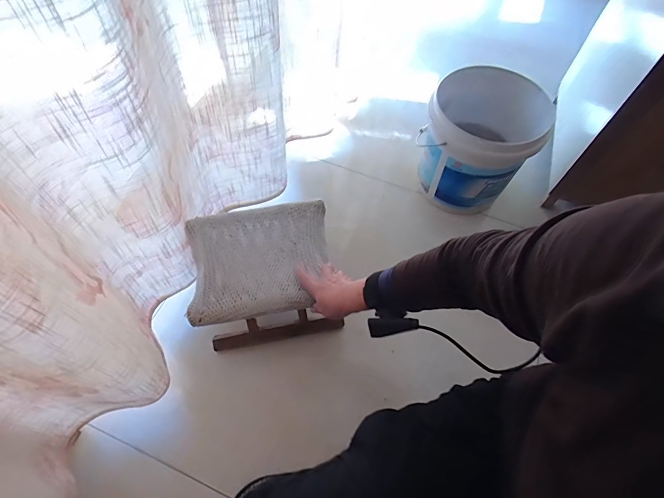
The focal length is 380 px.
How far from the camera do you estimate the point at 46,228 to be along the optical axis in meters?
0.459

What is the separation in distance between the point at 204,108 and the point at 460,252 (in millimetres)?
509

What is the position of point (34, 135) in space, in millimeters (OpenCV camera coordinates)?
(-321, -122, 413)

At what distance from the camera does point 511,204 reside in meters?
1.056

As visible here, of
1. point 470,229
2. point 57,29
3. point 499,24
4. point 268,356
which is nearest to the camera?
point 57,29

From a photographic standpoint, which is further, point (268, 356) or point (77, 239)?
point (268, 356)

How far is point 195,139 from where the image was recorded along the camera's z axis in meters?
0.704

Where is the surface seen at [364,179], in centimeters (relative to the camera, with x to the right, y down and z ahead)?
(9.2, -19.4, 107.2)

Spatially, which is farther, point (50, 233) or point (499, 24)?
point (499, 24)

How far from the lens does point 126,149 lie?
0.493 meters

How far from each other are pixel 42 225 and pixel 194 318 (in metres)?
0.271

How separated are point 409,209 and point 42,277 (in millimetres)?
851

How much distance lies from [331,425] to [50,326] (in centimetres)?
54.2

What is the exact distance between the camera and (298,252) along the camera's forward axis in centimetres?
73.5

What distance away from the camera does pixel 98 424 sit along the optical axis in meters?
0.713

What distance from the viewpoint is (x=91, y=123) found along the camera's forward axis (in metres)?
0.441

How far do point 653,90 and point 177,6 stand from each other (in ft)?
2.634

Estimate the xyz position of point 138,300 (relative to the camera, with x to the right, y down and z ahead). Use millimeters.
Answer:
(-363, 96, 719)

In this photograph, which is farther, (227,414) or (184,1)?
(227,414)

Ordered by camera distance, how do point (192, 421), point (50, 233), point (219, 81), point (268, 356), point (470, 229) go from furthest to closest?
1. point (470, 229)
2. point (268, 356)
3. point (192, 421)
4. point (219, 81)
5. point (50, 233)

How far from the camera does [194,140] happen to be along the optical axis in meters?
0.703

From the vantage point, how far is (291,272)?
704 mm

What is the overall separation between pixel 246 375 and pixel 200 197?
379 mm
